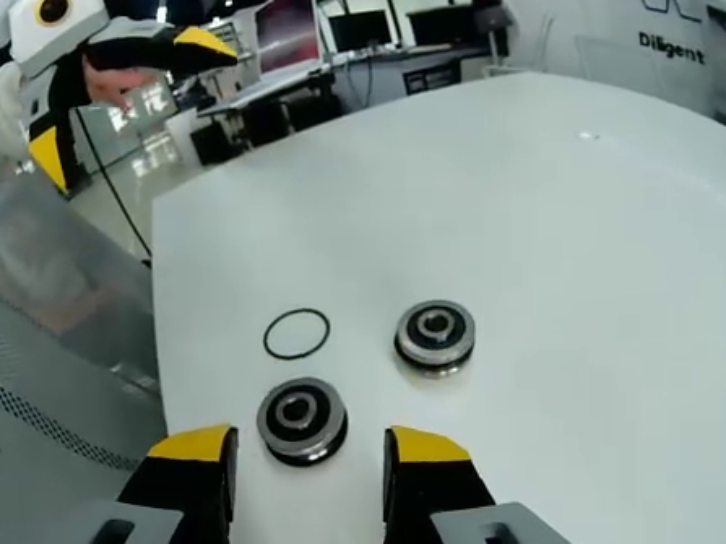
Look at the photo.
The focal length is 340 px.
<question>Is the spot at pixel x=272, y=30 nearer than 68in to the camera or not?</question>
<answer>yes</answer>
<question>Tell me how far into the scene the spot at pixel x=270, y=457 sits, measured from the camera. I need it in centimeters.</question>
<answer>15cm</answer>
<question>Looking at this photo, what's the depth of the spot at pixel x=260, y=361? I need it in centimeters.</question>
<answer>20cm</answer>
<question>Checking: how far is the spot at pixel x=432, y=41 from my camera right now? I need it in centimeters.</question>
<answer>271cm</answer>
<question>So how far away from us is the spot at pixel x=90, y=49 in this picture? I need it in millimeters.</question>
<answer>145mm</answer>
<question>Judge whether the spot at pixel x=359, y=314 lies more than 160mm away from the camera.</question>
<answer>yes</answer>
